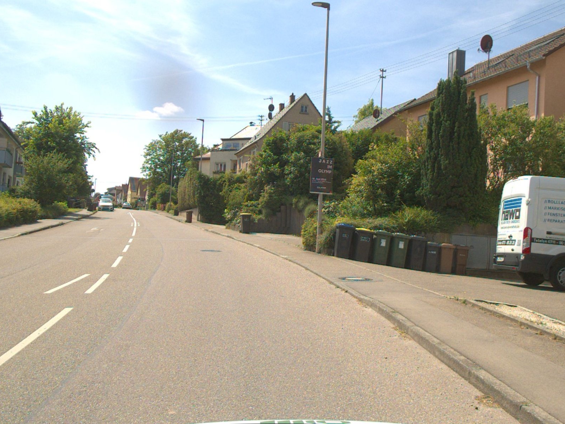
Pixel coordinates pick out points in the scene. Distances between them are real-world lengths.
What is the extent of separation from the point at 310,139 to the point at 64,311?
84.7ft

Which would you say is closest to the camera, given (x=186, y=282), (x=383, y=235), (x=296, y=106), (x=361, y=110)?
(x=186, y=282)

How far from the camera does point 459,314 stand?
8269 mm

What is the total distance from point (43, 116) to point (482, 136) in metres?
41.4

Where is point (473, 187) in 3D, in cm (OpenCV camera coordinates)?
(644, -79, 1931)

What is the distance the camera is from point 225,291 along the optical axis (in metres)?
11.1

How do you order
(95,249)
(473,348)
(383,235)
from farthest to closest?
(95,249) > (383,235) > (473,348)

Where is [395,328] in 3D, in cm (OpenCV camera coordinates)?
(154, 151, 783)

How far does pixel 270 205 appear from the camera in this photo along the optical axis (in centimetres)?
3373

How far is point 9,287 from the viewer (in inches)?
449

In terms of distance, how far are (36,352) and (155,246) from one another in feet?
54.4

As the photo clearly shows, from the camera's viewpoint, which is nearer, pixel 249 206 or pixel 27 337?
pixel 27 337

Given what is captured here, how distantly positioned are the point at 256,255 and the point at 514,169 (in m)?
10.6

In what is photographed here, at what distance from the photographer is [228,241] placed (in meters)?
27.7

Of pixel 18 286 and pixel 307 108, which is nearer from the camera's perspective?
pixel 18 286

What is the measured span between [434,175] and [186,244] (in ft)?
35.3

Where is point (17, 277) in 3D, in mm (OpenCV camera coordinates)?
(-5997, 1407, 12813)

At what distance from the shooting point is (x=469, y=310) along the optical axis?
28.3 ft

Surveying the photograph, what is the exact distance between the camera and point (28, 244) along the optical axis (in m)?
21.8

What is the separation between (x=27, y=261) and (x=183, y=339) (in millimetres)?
10843

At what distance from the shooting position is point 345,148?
110 feet

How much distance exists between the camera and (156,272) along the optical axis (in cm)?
1436

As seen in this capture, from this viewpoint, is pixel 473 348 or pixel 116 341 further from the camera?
pixel 116 341
